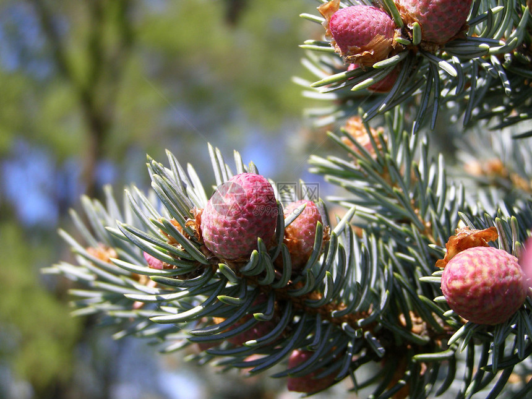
- the pink pine cone at pixel column 484, row 285 real width: 0.7 in
- the orange-brown dried scale at pixel column 467, row 242 overall length: 0.6 in
- real distance the orange-brown dried scale at pixel column 467, row 242 to the pink pine cone at pixel column 484, row 285: 0.5 in
